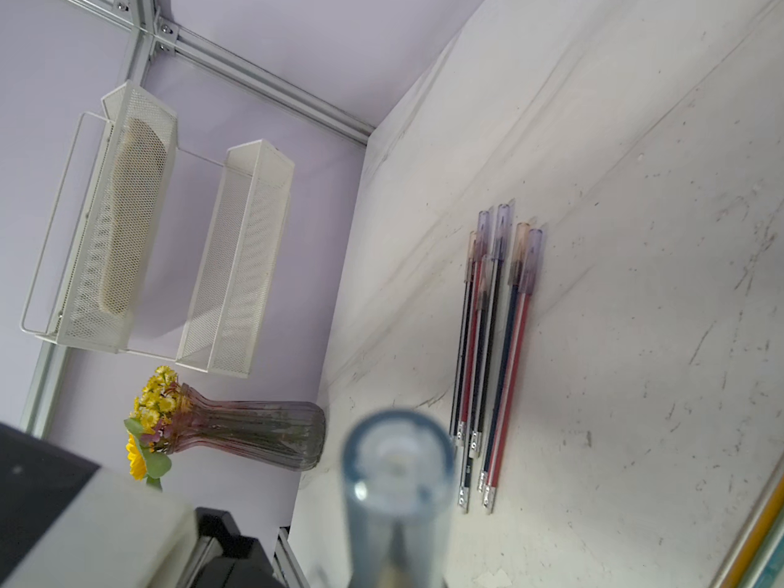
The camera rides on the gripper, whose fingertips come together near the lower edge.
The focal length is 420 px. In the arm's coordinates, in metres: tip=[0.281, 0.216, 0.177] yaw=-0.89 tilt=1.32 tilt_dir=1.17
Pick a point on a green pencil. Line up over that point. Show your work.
Green pencil: pixel (779, 539)
Going straight down, the gripper lands at: (395, 577)
Error right in the picture ≈ 0.014 m
Error up in the picture ≈ 0.018 m
Picture right, in the arm's axes = (cos(yaw), sin(yaw)) = (cos(-0.89), sin(-0.89)) = (0.629, -0.777)
Picture up, in the arm's axes = (-sin(yaw), cos(yaw)) = (0.777, 0.629)
Move = error right × picture right + error up × picture up = 0.014 × (0.629, -0.777) + 0.018 × (0.777, 0.629) = (0.023, 0.000) m
Target = tip + move = (0.281, 0.216) + (0.023, 0.000) = (0.304, 0.216) m
Distance to move = √(0.023² + 0.000²) = 0.023 m
Already lined up (within 0.02 m)? 0.023 ≥ 0.02, so no
